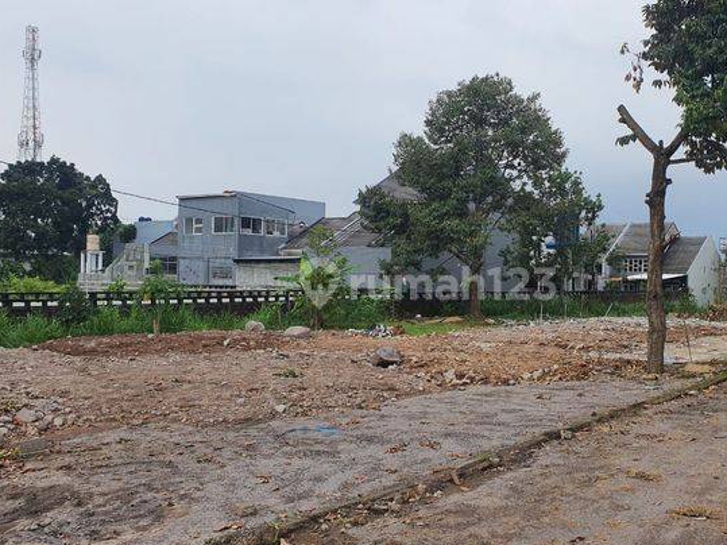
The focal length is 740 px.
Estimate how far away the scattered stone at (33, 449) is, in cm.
588.3
